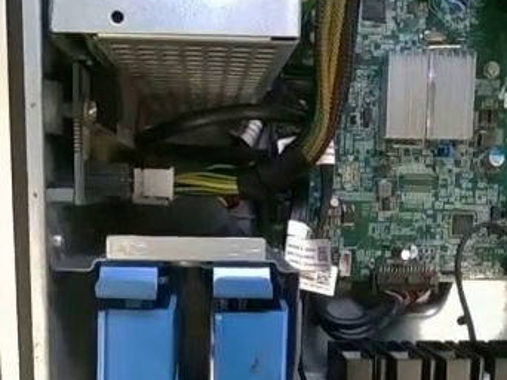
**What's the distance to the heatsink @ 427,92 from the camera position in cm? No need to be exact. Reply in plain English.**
Roughly 29 centimeters from the viewpoint.

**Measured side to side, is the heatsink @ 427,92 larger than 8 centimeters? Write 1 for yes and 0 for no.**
0

